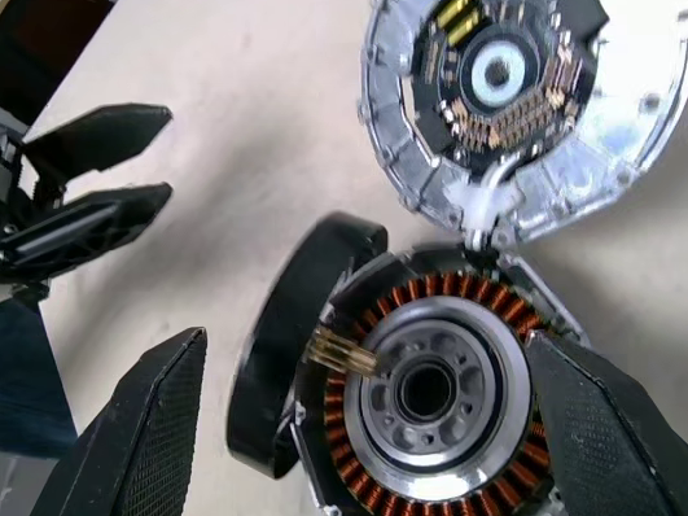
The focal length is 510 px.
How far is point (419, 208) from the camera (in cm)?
15.4
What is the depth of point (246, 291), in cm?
23.3
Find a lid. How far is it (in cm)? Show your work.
Pixel: (527, 83)
Edges: (359, 105), (683, 105)
Span in pixels = 683 - 359 = 324 px
Actual span ≈ 8.5 cm
Depth = focal length · actual span / span in pixels = 510 · 8.5 / 324 = 13.4 cm
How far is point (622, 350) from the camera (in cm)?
13.4
